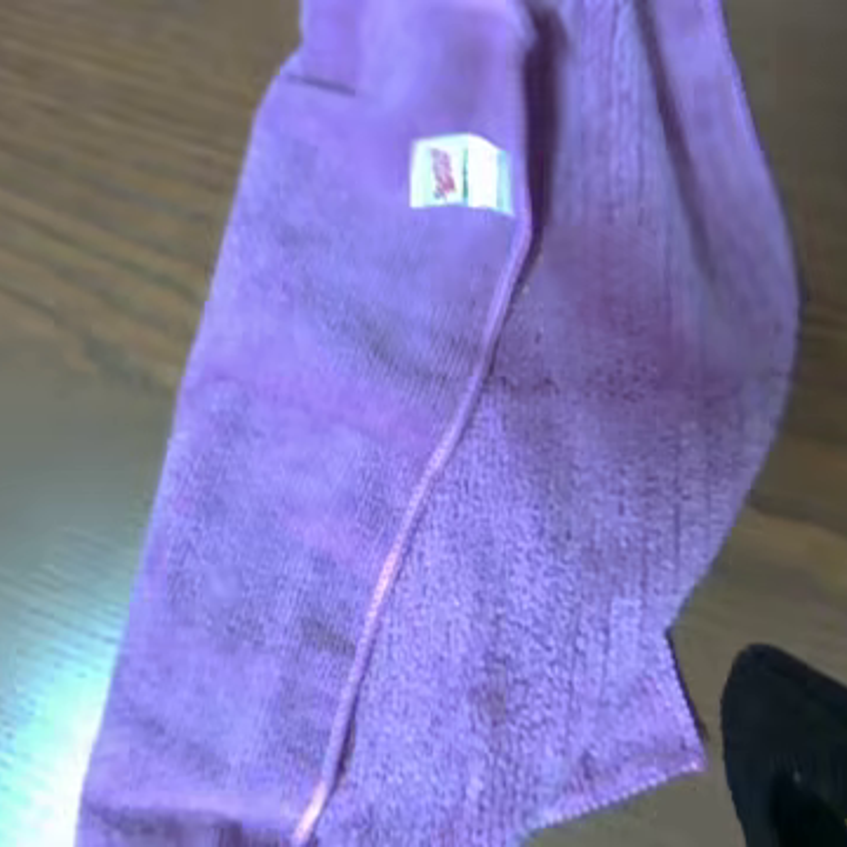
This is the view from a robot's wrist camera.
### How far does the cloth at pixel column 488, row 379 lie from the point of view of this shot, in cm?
approx. 24 centimetres

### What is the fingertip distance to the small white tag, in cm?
approx. 20 centimetres

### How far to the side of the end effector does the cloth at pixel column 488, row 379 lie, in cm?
4 centimetres to the right

